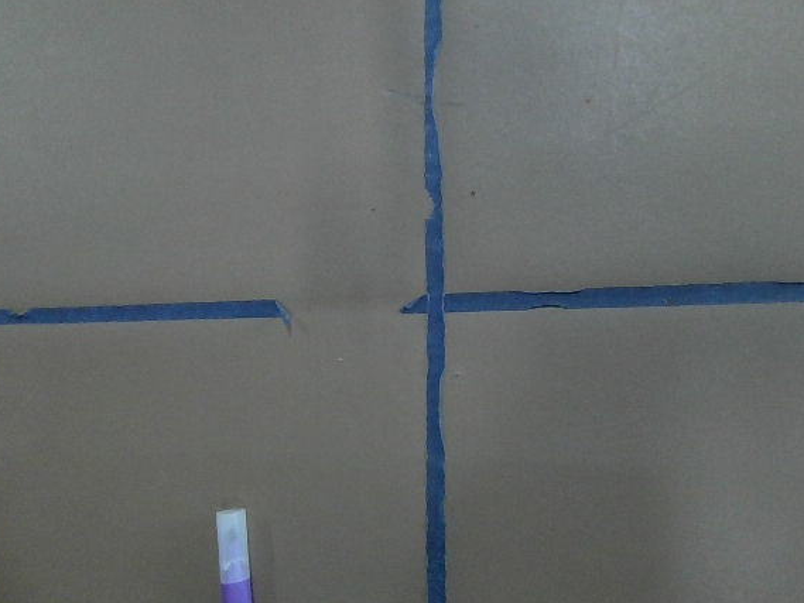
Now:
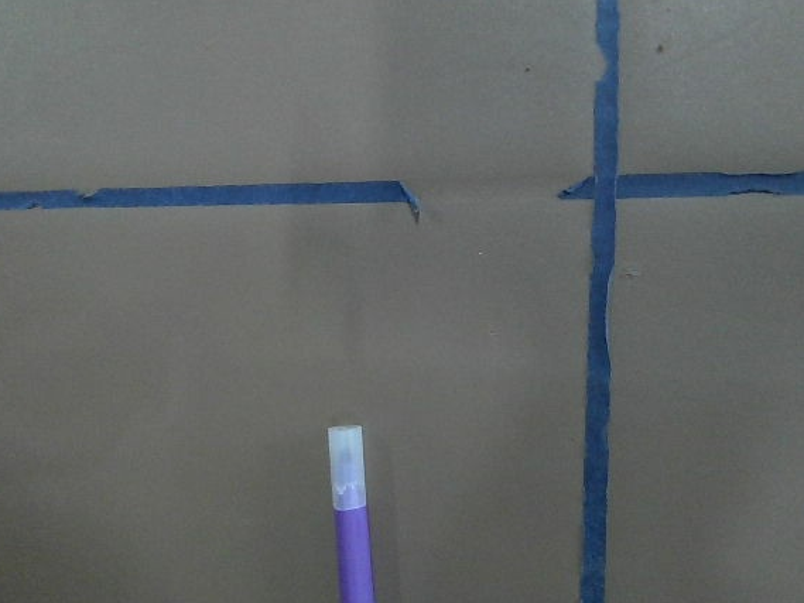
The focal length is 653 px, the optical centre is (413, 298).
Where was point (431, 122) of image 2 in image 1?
[300, 251]
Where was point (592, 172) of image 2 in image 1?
[425, 292]
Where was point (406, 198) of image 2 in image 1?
[280, 314]
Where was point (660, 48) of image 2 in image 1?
[473, 193]
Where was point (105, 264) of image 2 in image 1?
[33, 373]
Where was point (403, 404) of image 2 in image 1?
[280, 488]
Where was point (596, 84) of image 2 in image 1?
[426, 221]
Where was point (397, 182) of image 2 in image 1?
[273, 301]
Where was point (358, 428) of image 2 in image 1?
[242, 511]
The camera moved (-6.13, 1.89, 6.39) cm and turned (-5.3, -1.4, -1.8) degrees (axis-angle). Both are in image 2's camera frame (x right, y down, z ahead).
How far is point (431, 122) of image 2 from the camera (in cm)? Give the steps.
Match in image 1: (300, 251)
Lens distortion: small
With the camera's turn undone = (300, 251) rotated by (5.3, 1.4, 1.8) degrees = (318, 187)
Disparity in x = 318 - 431 = -113 px
Pixels from centre = 318 - 413 = -95 px
Depth = (focal length * move right - pixels from centre * move ahead) / disparity = (653 * (-6.13) - (-95) * 6.39) / (-113) = (-4002.89 - (-607.05)) / (-113) = -3395.84 / (-113) = 30.1 cm
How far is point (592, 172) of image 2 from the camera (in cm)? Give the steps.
Match in image 1: (425, 292)
Lens distortion: small
With the camera's turn undone = (425, 292) rotated by (5.3, 1.4, 1.8) degrees = (442, 232)
Disparity in x = 442 - 592 = -150 px
Pixels from centre = 442 - 413 = 29 px
Depth = (focal length * move right - pixels from centre * move ahead) / disparity = (653 * (-6.13) - 29 * 6.39) / (-150) = (-4002.89 - 185.31) / (-150) = -4188.2 / (-150) = 27.9 cm
